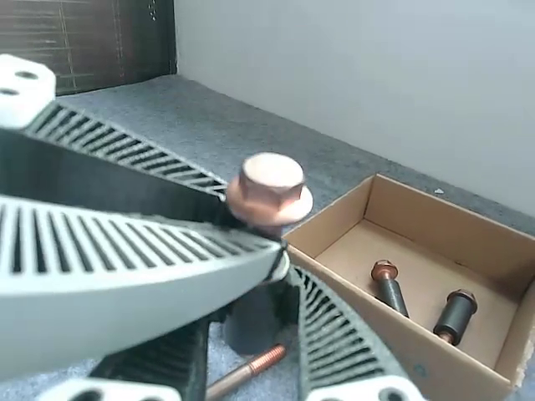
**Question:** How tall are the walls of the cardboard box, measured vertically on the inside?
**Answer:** Around 5.2 cm

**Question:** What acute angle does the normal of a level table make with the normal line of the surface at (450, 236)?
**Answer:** Around 87°

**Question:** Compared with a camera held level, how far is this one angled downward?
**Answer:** Around 33°

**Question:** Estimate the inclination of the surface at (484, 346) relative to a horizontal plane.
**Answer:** Around 1°

